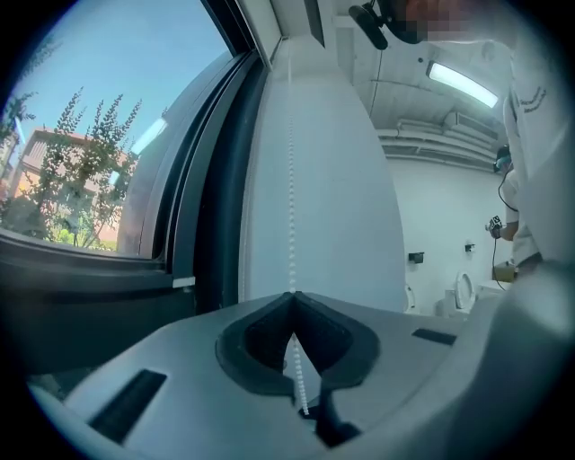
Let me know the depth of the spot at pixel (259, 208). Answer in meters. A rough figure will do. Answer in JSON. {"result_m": 0.20}
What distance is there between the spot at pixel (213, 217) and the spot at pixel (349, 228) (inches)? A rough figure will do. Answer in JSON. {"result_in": 7}
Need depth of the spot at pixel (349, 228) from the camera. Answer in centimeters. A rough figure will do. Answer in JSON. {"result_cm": 16}
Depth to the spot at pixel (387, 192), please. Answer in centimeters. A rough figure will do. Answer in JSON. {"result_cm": 16}
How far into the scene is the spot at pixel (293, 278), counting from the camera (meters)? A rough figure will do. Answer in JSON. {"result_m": 0.17}
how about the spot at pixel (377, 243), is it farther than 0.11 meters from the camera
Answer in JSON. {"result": true}
